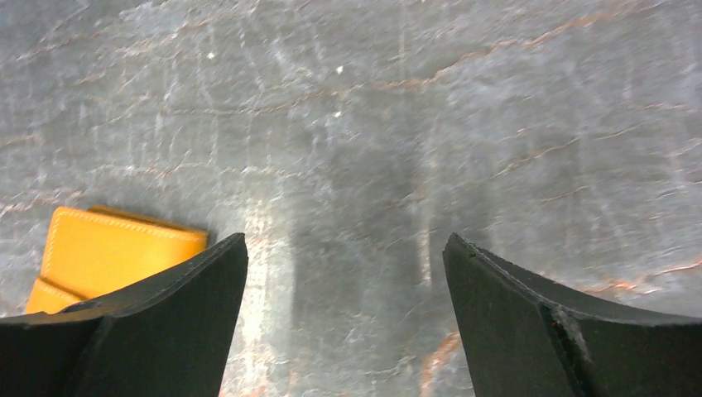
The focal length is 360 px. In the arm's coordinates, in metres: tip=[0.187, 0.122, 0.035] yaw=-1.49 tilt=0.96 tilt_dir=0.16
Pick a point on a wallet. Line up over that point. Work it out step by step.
Wallet: pixel (112, 246)
Going straight down, the gripper lands at: (353, 237)
Offset right in the picture ≈ -0.119 m
Offset up in the picture ≈ -0.003 m
Picture right, in the arm's axes = (cos(yaw), sin(yaw)) = (cos(-1.49), sin(-1.49)) = (0.081, -0.997)
Picture up, in the arm's axes = (-sin(yaw), cos(yaw)) = (0.997, 0.081)
Move = offset right × picture right + offset up × picture up = -0.119 × (0.081, -0.997) + (-0.003) × (0.997, 0.081) = (-0.013, 0.118) m
Target = tip + move = (0.187, 0.122) + (-0.013, 0.118) = (0.174, 0.240) m
Length of the move = √((-0.013)² + 0.118²) = 0.119 m
Already lined up (within 0.02 m)? 0.119 ≥ 0.02, so no
